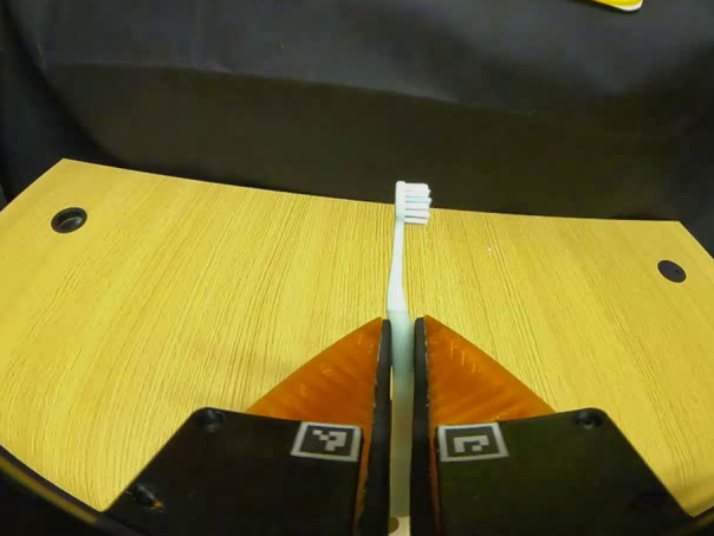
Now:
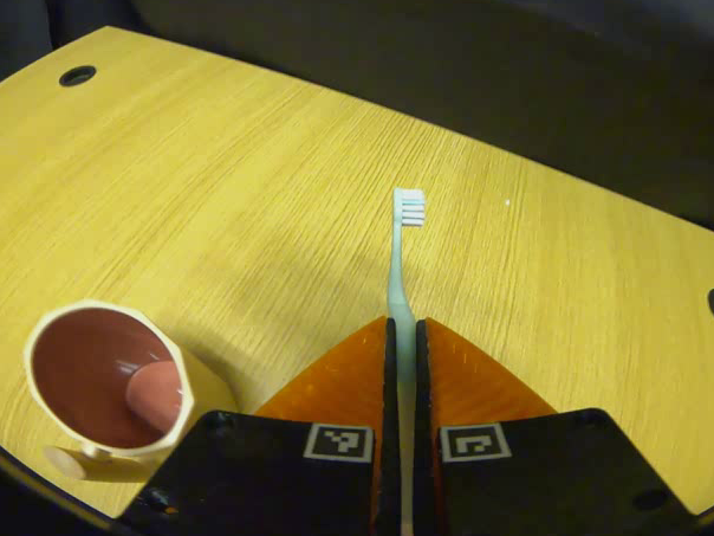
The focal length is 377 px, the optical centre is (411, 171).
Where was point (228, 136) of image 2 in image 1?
[255, 252]
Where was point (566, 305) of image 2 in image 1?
[569, 301]
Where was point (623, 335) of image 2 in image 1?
[615, 306]
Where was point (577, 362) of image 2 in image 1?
[598, 332]
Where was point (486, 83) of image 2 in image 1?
[455, 165]
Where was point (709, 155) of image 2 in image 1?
[620, 170]
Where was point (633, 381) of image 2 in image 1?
[640, 331]
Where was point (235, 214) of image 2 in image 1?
[310, 313]
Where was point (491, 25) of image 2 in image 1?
[453, 122]
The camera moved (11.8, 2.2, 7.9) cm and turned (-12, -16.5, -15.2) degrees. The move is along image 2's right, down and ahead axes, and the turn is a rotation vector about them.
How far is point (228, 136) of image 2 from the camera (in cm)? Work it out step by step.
Match in image 1: (255, 252)
Lens distortion: too large to triangulate
Depth ~ 34.4 cm
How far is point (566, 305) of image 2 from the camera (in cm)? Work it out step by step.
Match in image 1: (569, 301)
Lens distortion: too large to triangulate
Depth ~ 27.4 cm
